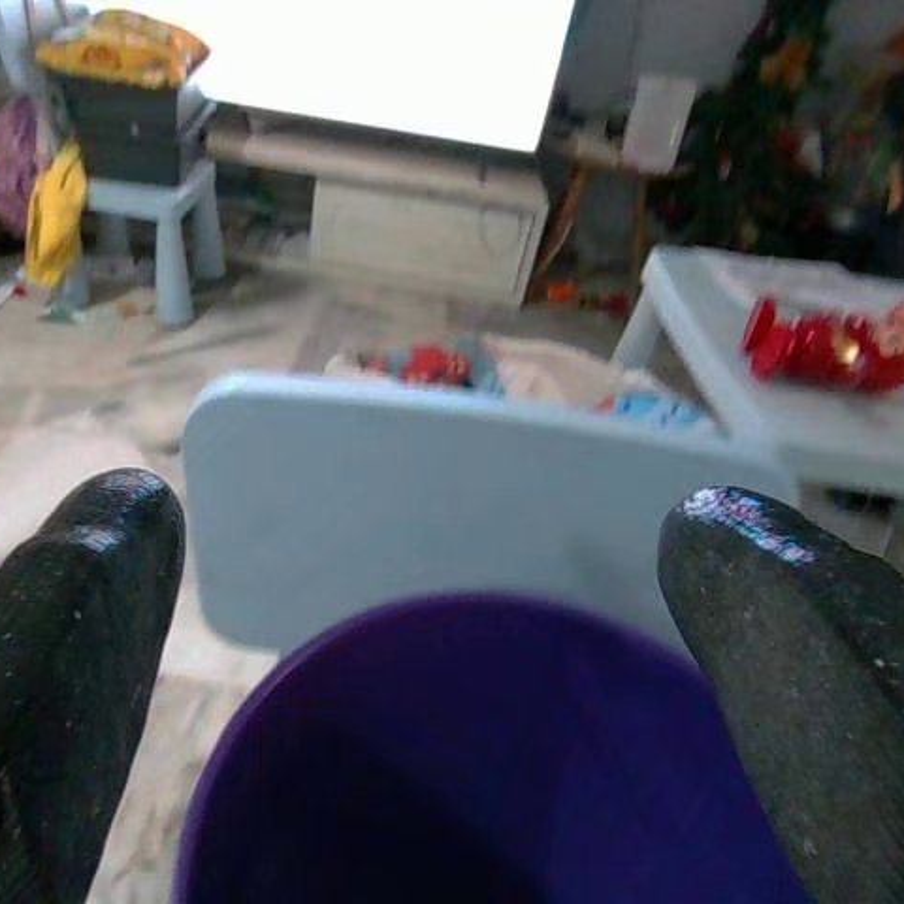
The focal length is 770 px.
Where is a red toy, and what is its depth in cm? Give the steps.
Pixel: (859, 353)
Edges: (835, 387), (839, 316)
Size in the image = √((839 - 835)² + (387 - 316)²) = 71 px
True size ≈ 8.4 cm
Distance = focal length × true size / size in the image = 770 × 8.4 / 71 = 91.1 cm
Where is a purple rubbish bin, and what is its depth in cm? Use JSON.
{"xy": [586, 739], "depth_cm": 41.4}
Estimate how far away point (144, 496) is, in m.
0.092
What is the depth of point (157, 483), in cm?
9.9
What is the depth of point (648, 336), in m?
1.184
